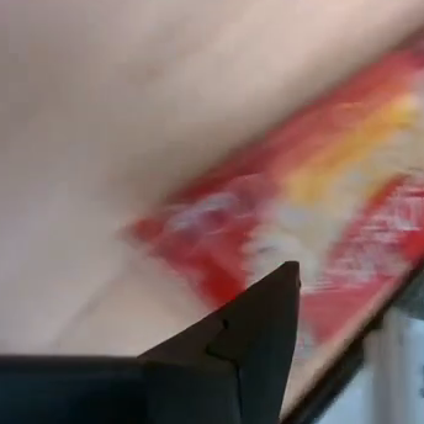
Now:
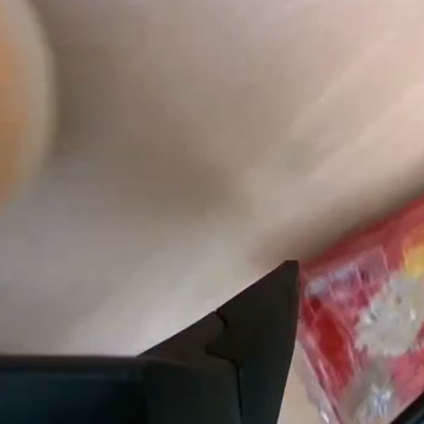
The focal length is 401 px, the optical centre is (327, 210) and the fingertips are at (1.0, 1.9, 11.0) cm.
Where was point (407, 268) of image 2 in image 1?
[289, 194]
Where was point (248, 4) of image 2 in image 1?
out of view
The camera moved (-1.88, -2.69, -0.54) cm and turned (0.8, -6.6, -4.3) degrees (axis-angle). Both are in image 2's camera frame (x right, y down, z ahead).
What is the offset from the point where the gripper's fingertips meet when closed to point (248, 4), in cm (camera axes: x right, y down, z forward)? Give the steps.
In image 1: out of view, so can't triangulate
Estimated depth ≈ 9.4 cm
Right of the camera = (x - centre x) · depth / focal length = (248 - 327) · 9.4 / 401 = -1.9 cm
Down from the camera = (y - centre y) · depth / focal length = (4 - 210) · 9.4 / 401 = -4.8 cm
Offset = (right, down, depth) - fingertips = (-1.9, -4.8, 9.4) - (1.0, 1.9, 11.0) = (-2.9, -6.7, -1.6) cm
Between the fingers? no
